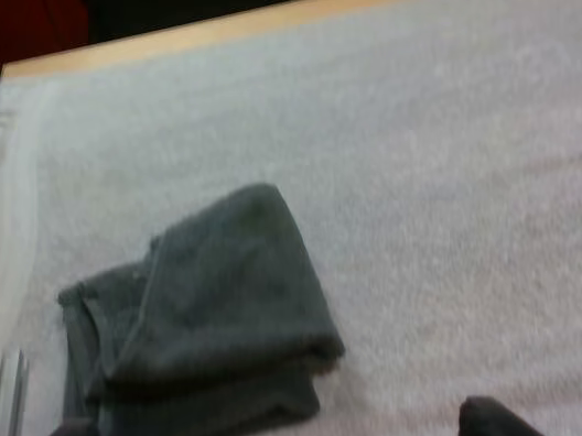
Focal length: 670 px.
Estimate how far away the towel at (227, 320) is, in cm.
41.1
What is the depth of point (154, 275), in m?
0.42
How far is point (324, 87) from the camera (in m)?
0.57
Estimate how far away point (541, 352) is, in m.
0.39
